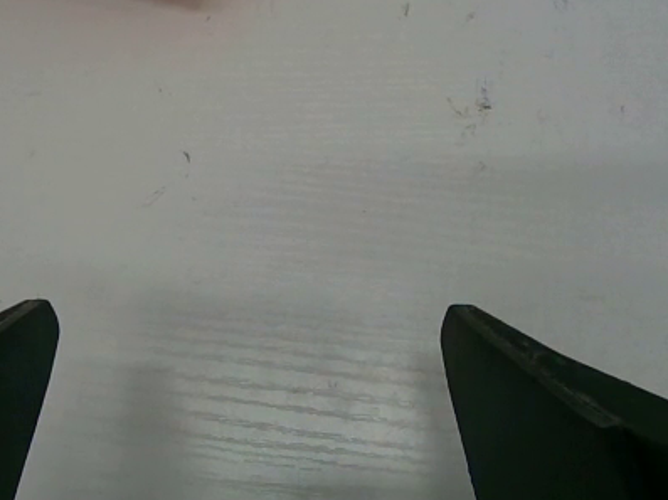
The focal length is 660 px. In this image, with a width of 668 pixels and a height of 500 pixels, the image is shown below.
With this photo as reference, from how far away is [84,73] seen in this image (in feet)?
0.719

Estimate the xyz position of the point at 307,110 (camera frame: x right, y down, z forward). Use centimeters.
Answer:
(-0.9, -4.5, 21.1)

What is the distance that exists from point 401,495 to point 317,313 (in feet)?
0.173

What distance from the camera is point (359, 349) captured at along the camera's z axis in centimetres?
18.4

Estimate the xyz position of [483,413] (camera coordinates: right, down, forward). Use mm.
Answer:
(28, 31, 126)

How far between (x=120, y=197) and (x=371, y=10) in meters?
0.105

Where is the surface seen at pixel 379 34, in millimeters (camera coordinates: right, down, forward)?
(15, -72, 220)

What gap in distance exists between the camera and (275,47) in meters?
0.220

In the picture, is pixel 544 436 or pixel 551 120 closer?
pixel 544 436

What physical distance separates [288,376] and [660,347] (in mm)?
99

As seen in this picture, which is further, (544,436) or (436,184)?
(436,184)

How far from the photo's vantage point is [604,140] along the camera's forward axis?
0.669 ft

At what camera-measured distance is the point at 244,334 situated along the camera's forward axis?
0.612 ft

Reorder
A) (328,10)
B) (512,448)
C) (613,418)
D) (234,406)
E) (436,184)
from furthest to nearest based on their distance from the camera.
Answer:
(328,10)
(436,184)
(234,406)
(512,448)
(613,418)

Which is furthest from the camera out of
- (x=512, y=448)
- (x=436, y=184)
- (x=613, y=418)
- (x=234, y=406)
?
(x=436, y=184)

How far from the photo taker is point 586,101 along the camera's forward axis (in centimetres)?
20.9

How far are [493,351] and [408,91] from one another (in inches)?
4.50

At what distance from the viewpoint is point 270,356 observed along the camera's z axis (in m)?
0.184

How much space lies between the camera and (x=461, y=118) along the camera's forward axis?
208mm

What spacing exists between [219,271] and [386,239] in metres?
0.050

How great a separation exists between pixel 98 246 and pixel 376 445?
10.1 centimetres

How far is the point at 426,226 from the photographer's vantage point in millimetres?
196
